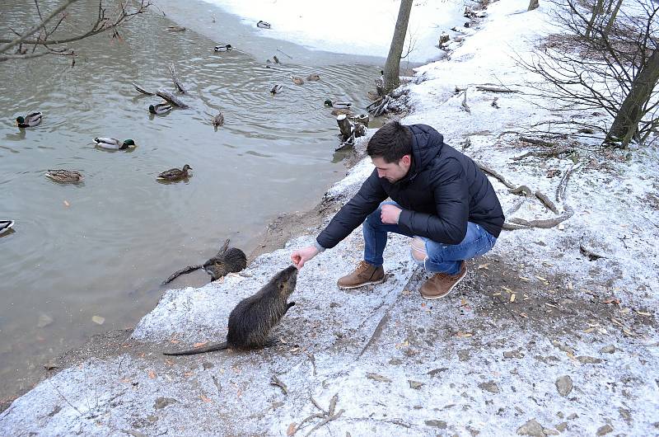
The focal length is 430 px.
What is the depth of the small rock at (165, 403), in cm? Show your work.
Endpoints: (153, 405), (176, 400)
Real span ≈ 17.2 cm
Span in the image = √((176 − 153)² + (405 − 400)²) = 24 px
Distance = focal length × real span ÷ span in the image = 430 × 17.2 ÷ 24 = 308.2 cm
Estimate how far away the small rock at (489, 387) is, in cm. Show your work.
Endpoints: (478, 384), (498, 390)
Real span ≈ 14.5 cm
Span in the image = √((498 − 478)² + (390 − 384)²) = 21 px
Distance = focal length × real span ÷ span in the image = 430 × 14.5 ÷ 21 = 296.9 cm
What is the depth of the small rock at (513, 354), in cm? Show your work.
Endpoints: (503, 355), (523, 354)
Real span ≈ 15.7 cm
Span in the image = √((523 − 503)² + (355 − 354)²) = 20 px
Distance = focal length × real span ÷ span in the image = 430 × 15.7 ÷ 20 = 337.6 cm
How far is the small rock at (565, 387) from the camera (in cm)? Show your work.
Endpoints: (564, 375), (564, 396)
Real span ≈ 14.4 cm
Span in the image = 396 − 375 = 21 px
Distance = focal length × real span ÷ span in the image = 430 × 14.4 ÷ 21 = 294.9 cm
